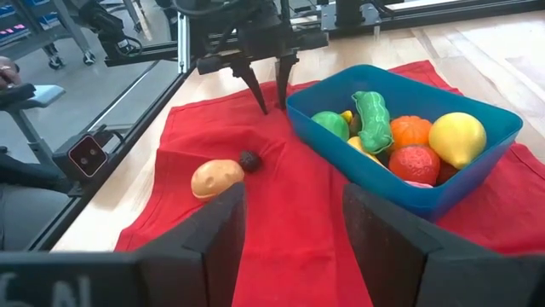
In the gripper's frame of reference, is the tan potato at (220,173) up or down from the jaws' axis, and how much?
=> 6.8 cm down.
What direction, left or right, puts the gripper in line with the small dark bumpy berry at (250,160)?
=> Left.
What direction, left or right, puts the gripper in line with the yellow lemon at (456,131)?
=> Right.
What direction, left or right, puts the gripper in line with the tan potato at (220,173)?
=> Left.
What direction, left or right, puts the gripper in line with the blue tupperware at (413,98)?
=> Right.
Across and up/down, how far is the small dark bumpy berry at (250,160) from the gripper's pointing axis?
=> 3.5 cm left, 6.5 cm down.
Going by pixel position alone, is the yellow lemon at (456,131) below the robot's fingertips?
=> No.
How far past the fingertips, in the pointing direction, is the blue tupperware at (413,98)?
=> Around 23.1 cm.
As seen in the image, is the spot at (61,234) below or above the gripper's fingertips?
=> Below.
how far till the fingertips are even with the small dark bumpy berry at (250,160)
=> Around 20.0 cm.
